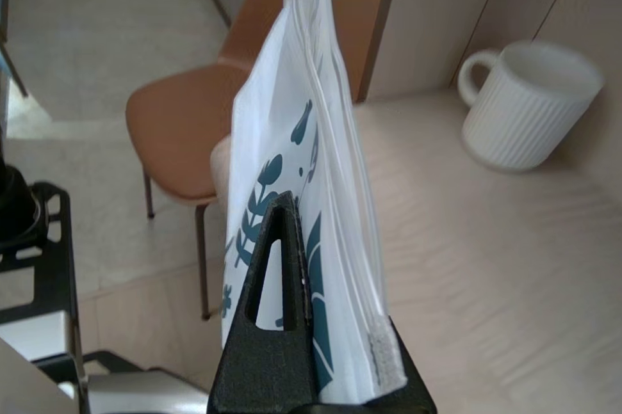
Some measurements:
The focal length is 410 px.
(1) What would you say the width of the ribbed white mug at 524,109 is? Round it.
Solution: 12cm
